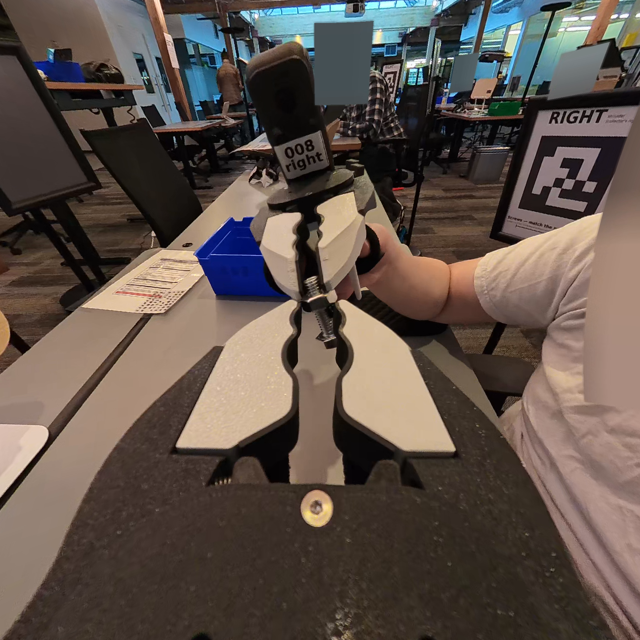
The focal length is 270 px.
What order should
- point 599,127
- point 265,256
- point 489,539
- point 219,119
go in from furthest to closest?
point 219,119
point 599,127
point 265,256
point 489,539

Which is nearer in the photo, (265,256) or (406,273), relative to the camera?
(265,256)

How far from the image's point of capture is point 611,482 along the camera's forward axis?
241mm

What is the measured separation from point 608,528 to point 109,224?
4065 mm

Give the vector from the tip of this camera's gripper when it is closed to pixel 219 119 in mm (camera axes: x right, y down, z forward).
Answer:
(-1795, -3570, 4640)

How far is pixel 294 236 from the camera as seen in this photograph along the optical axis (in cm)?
16.0

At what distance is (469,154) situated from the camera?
16.086 ft

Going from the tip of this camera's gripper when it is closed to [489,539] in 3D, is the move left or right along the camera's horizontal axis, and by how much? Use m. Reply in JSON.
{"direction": "right", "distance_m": 0.030}

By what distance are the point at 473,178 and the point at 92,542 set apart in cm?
465.9

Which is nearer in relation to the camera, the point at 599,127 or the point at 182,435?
the point at 182,435

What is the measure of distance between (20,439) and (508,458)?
52.9 centimetres

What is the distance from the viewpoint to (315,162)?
0.223m

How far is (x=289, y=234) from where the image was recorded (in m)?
0.164

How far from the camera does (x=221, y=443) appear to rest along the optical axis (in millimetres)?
64

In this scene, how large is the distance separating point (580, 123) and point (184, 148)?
461.6cm

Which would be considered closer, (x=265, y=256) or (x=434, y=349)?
(x=265, y=256)

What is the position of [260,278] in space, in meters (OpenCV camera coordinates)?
(-0.122, -0.085, 0.548)

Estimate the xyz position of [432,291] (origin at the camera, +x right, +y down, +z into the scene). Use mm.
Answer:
(165, -42, 393)

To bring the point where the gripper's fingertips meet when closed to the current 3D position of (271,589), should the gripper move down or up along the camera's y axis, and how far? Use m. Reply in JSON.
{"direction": "down", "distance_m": 0.048}

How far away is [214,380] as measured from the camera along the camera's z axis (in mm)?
81

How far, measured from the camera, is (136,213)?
3.341 meters

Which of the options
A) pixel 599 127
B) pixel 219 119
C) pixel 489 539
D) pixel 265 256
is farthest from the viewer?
pixel 219 119

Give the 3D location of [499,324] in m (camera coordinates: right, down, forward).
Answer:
(0.556, 0.013, 0.832)

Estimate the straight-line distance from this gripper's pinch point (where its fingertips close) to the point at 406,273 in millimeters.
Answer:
260

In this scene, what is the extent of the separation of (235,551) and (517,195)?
34.15 inches

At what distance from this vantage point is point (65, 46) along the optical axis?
4672mm

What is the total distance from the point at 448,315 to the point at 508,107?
14.862ft
